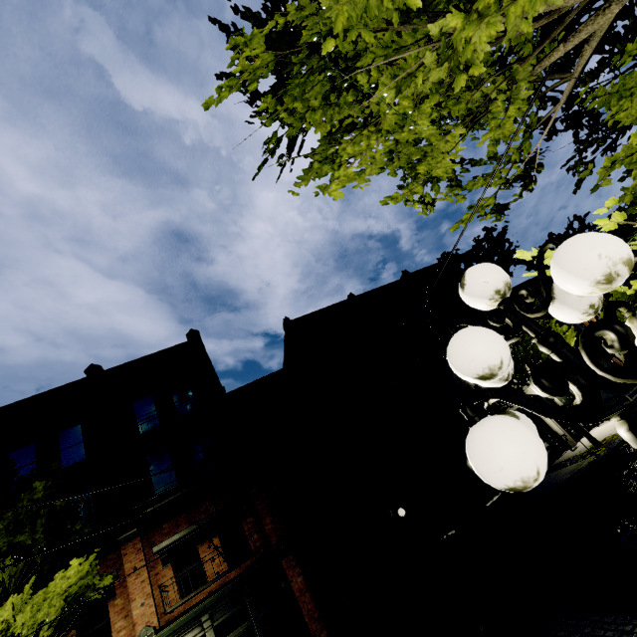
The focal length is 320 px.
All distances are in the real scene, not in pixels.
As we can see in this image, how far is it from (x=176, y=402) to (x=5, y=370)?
90.0 m

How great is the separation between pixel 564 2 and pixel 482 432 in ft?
9.10

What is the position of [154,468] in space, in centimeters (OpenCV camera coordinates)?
(-738, 675, 1436)

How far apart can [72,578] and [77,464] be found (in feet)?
20.1

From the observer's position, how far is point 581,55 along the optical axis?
2.66 m

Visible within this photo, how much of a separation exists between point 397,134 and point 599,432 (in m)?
20.1

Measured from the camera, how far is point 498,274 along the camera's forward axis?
5.22 feet

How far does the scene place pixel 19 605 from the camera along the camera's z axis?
26.3 ft

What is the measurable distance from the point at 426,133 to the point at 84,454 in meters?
18.0

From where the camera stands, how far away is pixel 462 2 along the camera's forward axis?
89.9 inches

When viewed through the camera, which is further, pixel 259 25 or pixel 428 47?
pixel 259 25

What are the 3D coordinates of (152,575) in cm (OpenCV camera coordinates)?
(-622, 966, 1195)

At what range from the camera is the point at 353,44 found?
2576mm

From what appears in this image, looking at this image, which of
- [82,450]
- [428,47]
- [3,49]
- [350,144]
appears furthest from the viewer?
[3,49]

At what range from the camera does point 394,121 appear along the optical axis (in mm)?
3439

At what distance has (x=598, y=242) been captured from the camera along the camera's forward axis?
3.83ft

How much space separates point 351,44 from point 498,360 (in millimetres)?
2587

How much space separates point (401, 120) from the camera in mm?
3361

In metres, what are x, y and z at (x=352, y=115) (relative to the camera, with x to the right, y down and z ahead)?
(0.35, -2.05, 3.22)

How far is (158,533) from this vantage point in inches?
503

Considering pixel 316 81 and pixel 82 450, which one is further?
pixel 82 450

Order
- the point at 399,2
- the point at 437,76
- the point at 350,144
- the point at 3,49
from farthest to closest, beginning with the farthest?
the point at 3,49 → the point at 350,144 → the point at 437,76 → the point at 399,2
